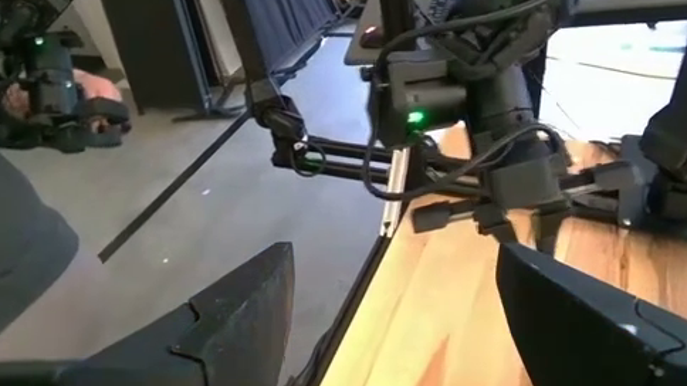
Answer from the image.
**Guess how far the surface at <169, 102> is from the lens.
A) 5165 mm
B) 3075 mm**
B)

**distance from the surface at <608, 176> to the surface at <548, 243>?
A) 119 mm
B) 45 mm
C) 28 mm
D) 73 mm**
D)

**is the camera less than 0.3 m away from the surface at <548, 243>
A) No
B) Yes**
A)

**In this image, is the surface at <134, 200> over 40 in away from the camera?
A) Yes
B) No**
A)

